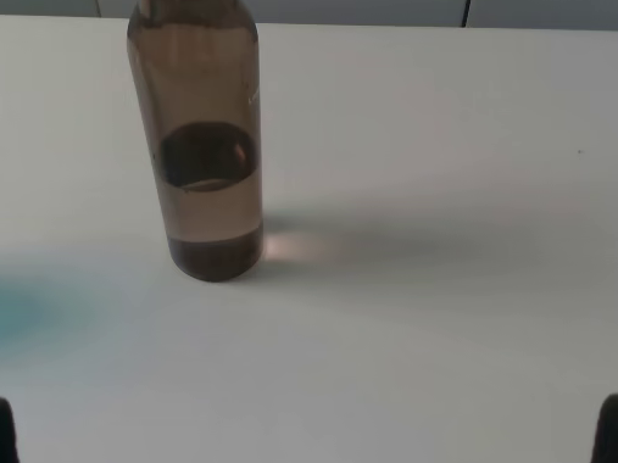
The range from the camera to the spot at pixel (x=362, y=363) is 42.7 cm.
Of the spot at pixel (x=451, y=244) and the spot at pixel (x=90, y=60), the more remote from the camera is the spot at pixel (x=90, y=60).
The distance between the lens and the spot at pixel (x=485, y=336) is 44.2 cm.
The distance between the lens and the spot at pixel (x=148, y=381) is 41.5 cm.
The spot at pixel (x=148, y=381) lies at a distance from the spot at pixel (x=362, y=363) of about 12.3 cm.
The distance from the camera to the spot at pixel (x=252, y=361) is 42.6 cm.
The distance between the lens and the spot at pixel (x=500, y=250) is 48.8 cm.
